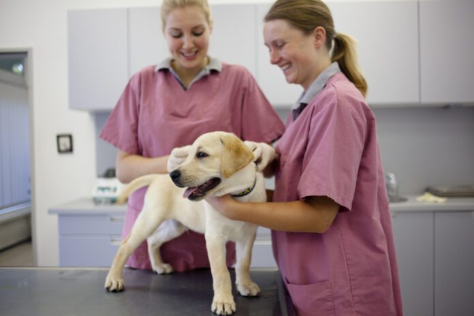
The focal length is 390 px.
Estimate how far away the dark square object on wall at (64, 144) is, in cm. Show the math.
Endpoints: (64, 133), (64, 153)
Physical size ≈ 16.4 cm
Apparent size = 153 - 133 = 20 px
Depth = focal length * physical size / apparent size = 390 * 16.4 / 20 = 319.8 cm
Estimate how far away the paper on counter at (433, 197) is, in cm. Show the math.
Endpoints: (416, 197), (447, 199)
Physical size ≈ 21.9 cm
Apparent size = sqrt((447 - 416)^2 + (199 - 197)^2) = 31 px
Depth = focal length * physical size / apparent size = 390 * 21.9 / 31 = 275.5 cm
